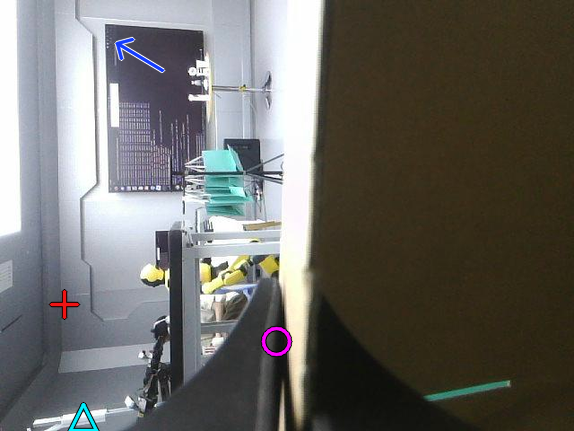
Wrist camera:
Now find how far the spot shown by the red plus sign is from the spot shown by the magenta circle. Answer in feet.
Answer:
21.9
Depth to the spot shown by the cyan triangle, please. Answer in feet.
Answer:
7.5
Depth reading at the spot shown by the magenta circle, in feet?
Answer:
0.3
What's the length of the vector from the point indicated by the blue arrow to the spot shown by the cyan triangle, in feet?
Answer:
16.2
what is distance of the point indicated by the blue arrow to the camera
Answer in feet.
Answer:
19.5
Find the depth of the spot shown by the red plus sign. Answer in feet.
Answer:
19.4
